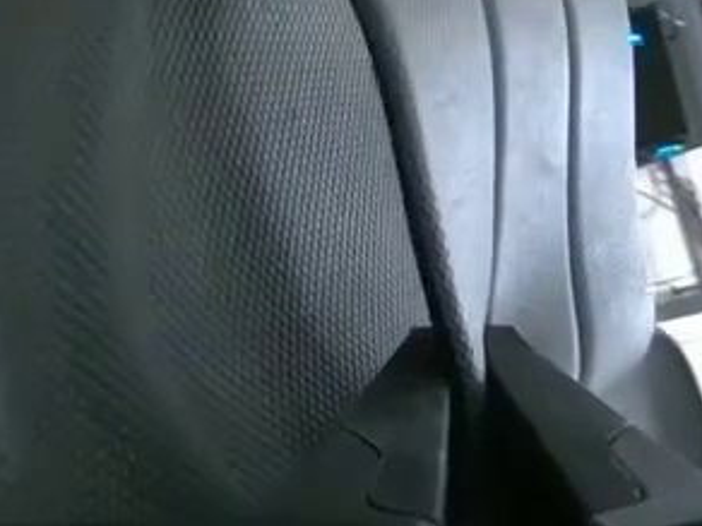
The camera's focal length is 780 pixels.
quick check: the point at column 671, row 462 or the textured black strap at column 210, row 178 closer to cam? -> The point at column 671, row 462.
